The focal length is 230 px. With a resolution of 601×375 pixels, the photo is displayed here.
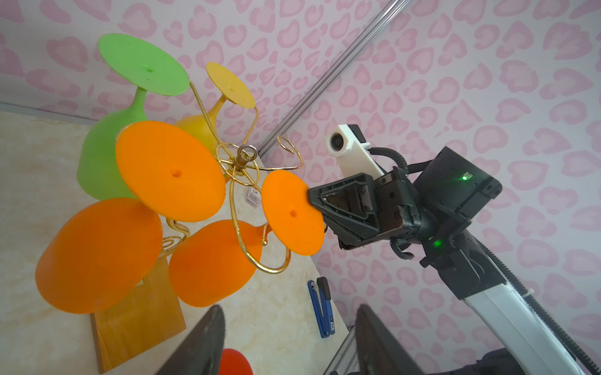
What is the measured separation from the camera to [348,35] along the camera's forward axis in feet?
2.441

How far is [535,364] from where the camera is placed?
29.4 cm

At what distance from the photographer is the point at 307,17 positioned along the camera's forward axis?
61.5 centimetres

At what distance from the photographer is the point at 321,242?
0.201m

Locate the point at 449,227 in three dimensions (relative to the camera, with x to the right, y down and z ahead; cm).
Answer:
(18.2, 4.7, 29.2)

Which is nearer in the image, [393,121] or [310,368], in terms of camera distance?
[310,368]

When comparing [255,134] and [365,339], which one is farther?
[255,134]

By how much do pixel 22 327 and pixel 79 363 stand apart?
0.082 m

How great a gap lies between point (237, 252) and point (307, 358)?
1.652 ft

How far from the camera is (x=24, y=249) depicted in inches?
12.15

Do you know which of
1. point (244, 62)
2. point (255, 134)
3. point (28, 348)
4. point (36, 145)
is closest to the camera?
point (28, 348)

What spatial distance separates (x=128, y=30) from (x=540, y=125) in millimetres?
949

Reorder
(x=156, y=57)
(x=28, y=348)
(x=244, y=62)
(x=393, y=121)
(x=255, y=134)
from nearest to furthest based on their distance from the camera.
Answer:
1. (x=156, y=57)
2. (x=28, y=348)
3. (x=244, y=62)
4. (x=393, y=121)
5. (x=255, y=134)

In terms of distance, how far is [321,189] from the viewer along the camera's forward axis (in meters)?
0.234

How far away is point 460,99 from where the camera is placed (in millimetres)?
671

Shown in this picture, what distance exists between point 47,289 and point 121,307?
0.646 ft

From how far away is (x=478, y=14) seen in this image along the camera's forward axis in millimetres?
646

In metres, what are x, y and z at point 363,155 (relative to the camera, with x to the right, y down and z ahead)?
(0.077, -0.038, 0.289)

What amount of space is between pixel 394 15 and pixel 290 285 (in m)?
0.845

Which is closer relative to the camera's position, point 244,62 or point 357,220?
point 357,220

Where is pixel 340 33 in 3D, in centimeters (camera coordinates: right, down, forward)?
(12.2, -45.1, 72.2)

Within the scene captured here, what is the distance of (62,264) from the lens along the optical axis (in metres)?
0.170

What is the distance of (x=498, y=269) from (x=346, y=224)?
0.201 meters
